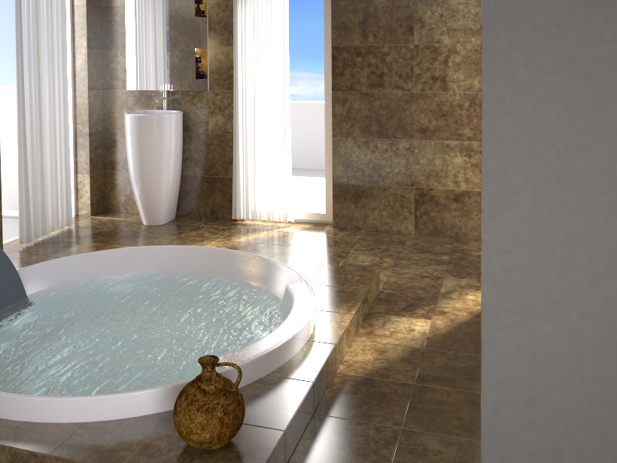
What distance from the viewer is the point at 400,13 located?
4.62 meters

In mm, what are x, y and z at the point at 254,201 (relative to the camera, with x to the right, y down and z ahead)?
(-432, -243, 5301)

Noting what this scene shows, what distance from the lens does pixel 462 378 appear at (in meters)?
2.97

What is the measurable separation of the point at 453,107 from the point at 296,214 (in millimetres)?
1544

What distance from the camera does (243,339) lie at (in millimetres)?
3156

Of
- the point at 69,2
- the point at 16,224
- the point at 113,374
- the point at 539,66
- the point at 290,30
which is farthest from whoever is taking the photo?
the point at 290,30

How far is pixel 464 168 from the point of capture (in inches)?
189

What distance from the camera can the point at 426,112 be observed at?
4.77 meters

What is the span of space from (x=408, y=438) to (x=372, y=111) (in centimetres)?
283

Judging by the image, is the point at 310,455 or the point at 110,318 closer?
the point at 310,455

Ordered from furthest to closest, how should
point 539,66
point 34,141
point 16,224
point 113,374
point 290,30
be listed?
point 290,30
point 16,224
point 34,141
point 113,374
point 539,66

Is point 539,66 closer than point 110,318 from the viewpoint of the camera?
Yes

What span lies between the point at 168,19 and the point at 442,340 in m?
3.41

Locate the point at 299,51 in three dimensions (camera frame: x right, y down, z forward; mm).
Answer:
(-291, -5446, 19404)

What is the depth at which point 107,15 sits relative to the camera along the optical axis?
533 centimetres

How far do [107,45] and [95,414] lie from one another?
382 cm

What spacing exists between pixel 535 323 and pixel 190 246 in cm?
319

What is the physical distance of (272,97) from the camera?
505 cm

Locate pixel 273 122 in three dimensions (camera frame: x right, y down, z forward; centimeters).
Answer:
(-28, -85, 511)

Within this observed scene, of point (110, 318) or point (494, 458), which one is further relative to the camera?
point (110, 318)

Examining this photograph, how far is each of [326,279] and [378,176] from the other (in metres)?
1.48

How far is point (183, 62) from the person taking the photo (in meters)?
5.22

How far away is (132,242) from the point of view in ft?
16.1
